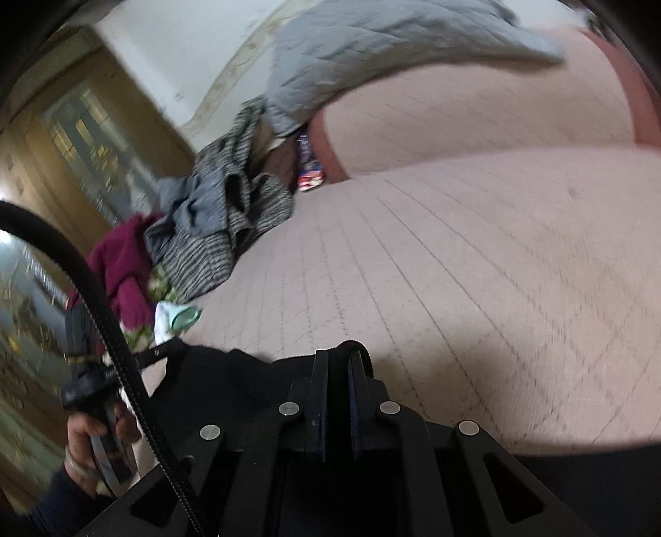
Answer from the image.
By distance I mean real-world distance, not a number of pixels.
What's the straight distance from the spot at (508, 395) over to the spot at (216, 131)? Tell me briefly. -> It comes to 1407 millimetres.
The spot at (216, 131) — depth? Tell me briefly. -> 994 millimetres from the camera.
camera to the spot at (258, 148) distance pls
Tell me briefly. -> Roughly 550 millimetres.
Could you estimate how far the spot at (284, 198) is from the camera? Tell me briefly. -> Its depth is about 569 millimetres.
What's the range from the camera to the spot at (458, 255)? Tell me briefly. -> 199 millimetres, roughly.
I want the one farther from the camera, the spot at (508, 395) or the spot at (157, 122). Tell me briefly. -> I think the spot at (157, 122).
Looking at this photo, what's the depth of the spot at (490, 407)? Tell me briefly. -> 112 millimetres or so.
